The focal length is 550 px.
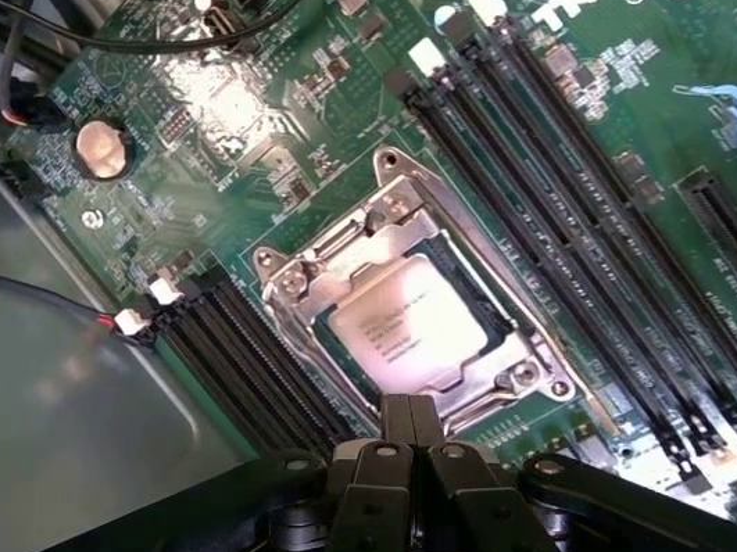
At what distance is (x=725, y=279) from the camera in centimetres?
16.5

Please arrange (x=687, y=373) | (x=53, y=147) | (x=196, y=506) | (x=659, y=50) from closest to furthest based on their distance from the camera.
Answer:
(x=196, y=506)
(x=659, y=50)
(x=687, y=373)
(x=53, y=147)

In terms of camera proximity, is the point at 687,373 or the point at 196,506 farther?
the point at 687,373

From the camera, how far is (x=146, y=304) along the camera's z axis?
0.19 m

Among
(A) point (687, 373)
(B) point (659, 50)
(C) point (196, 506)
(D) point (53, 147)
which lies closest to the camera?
(C) point (196, 506)

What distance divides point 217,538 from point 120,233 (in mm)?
149

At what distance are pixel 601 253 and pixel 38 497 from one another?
0.18 metres

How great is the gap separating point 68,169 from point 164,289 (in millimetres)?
64

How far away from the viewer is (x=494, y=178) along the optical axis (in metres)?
0.17

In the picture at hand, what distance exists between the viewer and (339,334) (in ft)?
0.62

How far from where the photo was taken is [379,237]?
177mm

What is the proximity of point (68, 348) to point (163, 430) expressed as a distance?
45 millimetres

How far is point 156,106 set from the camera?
0.19m

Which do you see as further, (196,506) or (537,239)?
(537,239)

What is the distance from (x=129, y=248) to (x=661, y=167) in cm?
18.5

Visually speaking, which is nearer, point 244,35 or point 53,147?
point 244,35

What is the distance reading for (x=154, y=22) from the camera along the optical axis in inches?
7.08

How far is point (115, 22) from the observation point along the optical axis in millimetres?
183

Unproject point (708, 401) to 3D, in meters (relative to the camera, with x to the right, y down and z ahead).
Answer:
(0.107, 0.040, 0.172)

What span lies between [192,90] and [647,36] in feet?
0.47

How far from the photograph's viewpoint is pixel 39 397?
0.17 m

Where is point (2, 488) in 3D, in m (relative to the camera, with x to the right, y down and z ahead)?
(-0.099, 0.058, 0.147)

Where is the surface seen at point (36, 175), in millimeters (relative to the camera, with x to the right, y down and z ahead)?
(-127, -38, 205)
